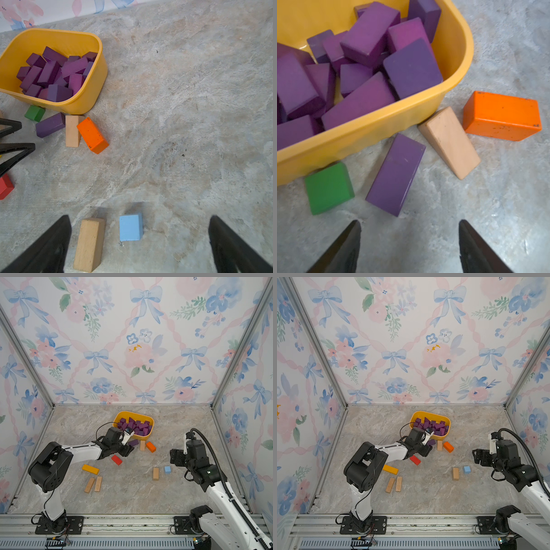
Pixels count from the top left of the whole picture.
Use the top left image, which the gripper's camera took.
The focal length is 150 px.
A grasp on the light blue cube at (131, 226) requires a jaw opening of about 3.6 cm.
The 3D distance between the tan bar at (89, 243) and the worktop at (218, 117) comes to 30.9 cm.
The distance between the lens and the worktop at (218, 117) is 30.7 cm.
